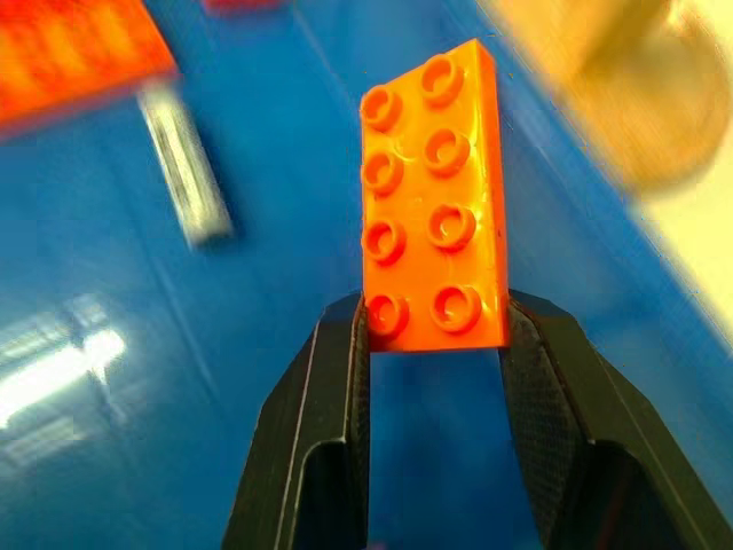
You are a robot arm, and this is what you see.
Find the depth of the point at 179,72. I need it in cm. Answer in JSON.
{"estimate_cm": 15.5}
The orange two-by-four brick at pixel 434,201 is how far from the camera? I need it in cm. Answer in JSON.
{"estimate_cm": 9.3}
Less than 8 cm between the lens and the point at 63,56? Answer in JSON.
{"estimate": false}
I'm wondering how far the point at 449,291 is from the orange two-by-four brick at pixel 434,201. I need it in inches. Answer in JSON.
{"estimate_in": 0.8}
